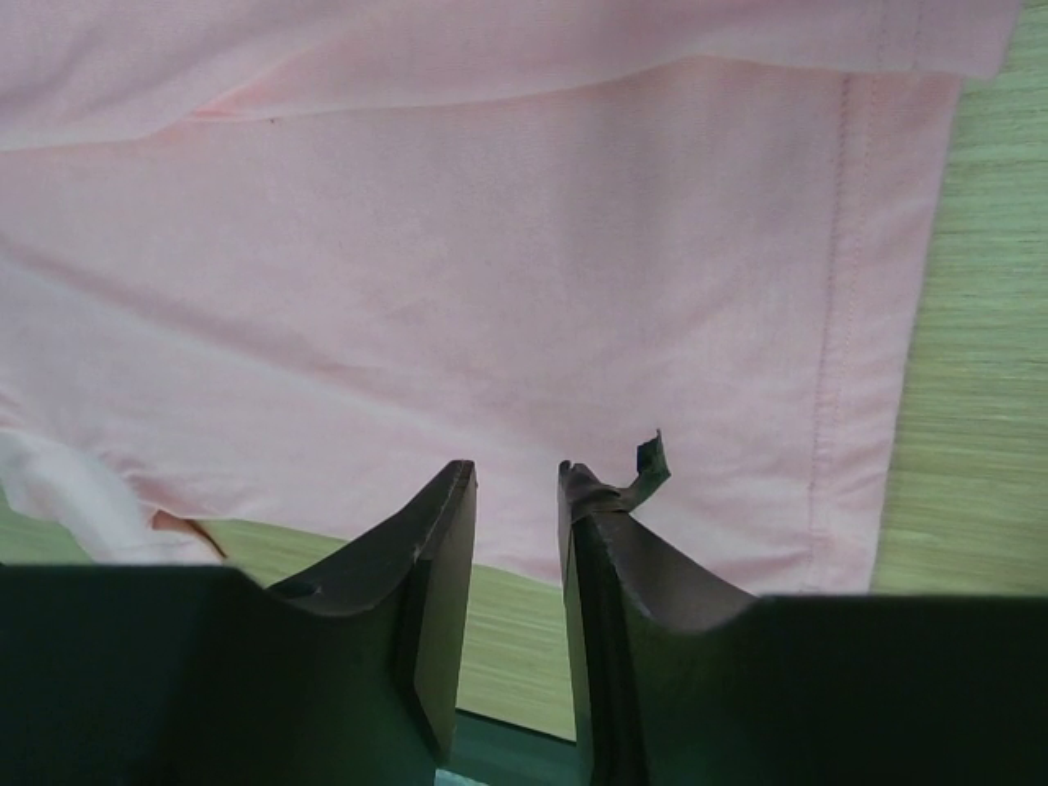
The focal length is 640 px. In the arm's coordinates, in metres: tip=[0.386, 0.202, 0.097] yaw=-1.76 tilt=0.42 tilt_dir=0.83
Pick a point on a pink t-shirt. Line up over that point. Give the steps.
Pink t-shirt: pixel (333, 246)
Going straight down, the gripper lands at: (608, 304)
Gap right in the picture ≈ -0.104 m
Gap up in the picture ≈ 0.004 m
Picture right, in the arm's axes = (cos(yaw), sin(yaw)) = (cos(-1.76), sin(-1.76)) = (-0.188, -0.982)
Picture up, in the arm's axes = (-sin(yaw), cos(yaw)) = (0.982, -0.188)
Move = gap right × picture right + gap up × picture up = -0.104 × (-0.188, -0.982) + 0.004 × (0.982, -0.188) = (0.023, 0.101) m
Goal = tip + move = (0.386, 0.202) + (0.023, 0.101) = (0.409, 0.303) m
Distance to move = √(0.023² + 0.101²) = 0.104 m
Lined up already (within 0.02 m)? 0.104 ≥ 0.02, so no
